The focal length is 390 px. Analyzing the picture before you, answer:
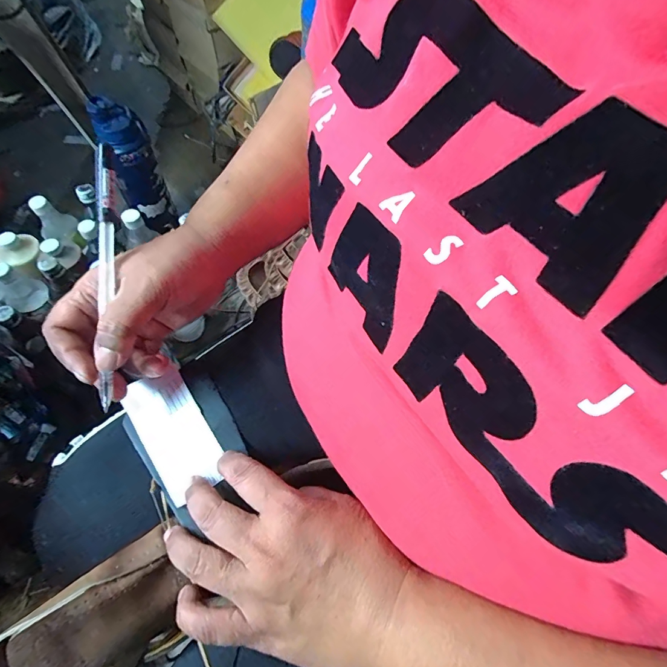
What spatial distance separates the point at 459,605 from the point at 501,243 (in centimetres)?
17.3

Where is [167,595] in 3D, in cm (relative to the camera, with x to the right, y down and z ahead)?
(-10.3, 16.3, 24.6)

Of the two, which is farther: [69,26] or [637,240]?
[69,26]

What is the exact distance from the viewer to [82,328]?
0.26 metres

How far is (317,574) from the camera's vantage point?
20.4cm

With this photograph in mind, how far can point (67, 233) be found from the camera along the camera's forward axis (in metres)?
0.76

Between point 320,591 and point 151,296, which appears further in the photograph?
point 151,296

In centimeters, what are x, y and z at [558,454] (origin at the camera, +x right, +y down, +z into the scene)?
(6.7, 3.6, 11.7)

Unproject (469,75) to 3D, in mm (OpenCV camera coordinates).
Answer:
(48, -91, 140)

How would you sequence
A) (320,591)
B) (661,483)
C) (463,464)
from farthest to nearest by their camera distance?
(320,591), (463,464), (661,483)

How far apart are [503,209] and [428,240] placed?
25 millimetres

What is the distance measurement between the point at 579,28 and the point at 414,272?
0.09 m

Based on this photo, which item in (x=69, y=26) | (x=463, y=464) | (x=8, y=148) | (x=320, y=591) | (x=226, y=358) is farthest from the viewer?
(x=69, y=26)

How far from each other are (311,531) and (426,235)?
0.17m

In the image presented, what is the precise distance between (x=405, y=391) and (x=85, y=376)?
7.94 inches

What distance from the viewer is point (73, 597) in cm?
22.0

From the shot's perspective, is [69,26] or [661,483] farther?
[69,26]

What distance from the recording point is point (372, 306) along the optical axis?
177 millimetres

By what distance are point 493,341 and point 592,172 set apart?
0.06 meters

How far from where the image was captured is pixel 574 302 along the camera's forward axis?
4.44 inches

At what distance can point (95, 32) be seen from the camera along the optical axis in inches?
51.41

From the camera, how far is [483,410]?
13.7 centimetres

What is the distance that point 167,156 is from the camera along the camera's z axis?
1.03 metres
